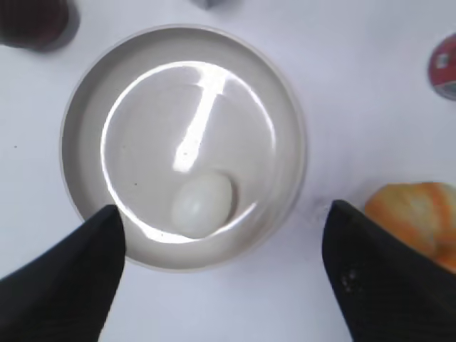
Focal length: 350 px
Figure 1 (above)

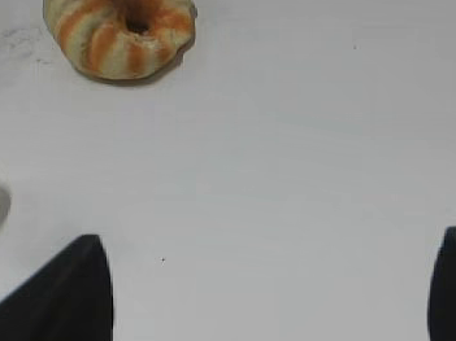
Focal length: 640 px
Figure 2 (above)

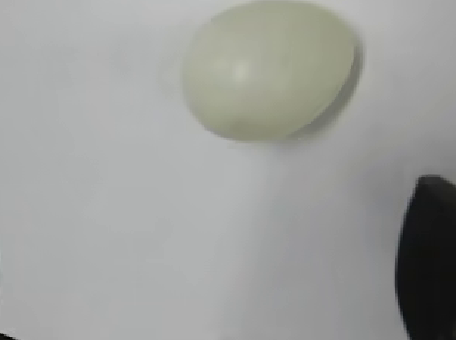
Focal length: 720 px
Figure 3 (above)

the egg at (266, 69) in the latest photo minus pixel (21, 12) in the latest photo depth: -4.4 cm
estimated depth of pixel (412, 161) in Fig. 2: 38.1 cm
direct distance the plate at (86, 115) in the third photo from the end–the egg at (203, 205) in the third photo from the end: 14.5 cm
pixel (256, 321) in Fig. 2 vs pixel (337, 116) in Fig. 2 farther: pixel (337, 116) in Fig. 2
